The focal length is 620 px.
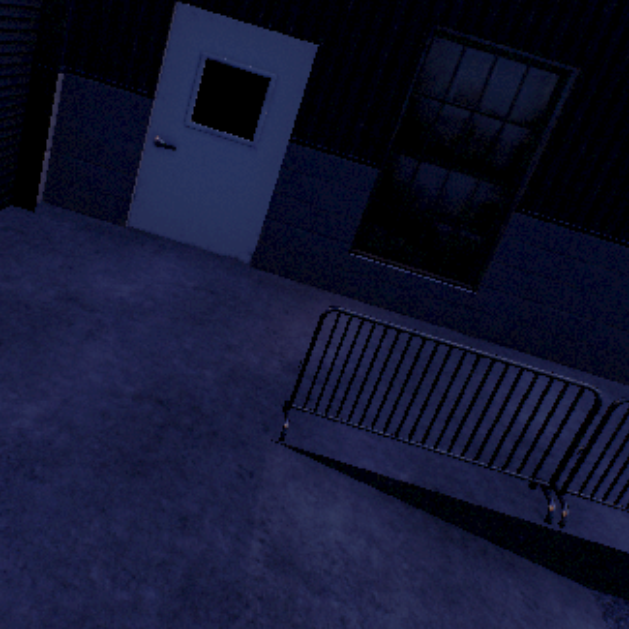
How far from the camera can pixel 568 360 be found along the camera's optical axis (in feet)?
24.4

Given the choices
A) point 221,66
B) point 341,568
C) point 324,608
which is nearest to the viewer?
point 324,608

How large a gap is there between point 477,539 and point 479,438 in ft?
3.09

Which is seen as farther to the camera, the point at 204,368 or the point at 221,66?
the point at 221,66

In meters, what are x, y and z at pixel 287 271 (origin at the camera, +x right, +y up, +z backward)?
(-0.34, 0.52, -7.04)

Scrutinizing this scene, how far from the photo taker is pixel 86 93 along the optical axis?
20.4 feet

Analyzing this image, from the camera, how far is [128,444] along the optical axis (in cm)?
382

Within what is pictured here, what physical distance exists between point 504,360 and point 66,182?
4998 millimetres

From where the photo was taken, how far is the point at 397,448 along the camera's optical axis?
4814 mm

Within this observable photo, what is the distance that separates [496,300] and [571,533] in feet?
9.92

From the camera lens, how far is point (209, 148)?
6546mm

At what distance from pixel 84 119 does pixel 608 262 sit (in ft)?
19.2

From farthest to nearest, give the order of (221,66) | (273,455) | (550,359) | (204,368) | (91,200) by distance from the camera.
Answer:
(550,359) → (91,200) → (221,66) → (204,368) → (273,455)

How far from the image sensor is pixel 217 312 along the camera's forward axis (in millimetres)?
5766

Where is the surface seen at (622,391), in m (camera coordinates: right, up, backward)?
(3.34, -0.80, -7.33)

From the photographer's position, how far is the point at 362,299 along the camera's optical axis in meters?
7.17

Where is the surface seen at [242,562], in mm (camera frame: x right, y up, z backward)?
(-398, -1281, -3368)

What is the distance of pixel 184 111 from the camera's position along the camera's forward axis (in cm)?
638

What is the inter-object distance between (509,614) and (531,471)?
4.32 ft

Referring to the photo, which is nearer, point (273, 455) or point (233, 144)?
point (273, 455)

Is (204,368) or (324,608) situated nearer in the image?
(324,608)

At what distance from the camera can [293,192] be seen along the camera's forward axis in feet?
21.8

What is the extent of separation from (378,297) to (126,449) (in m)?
3.99
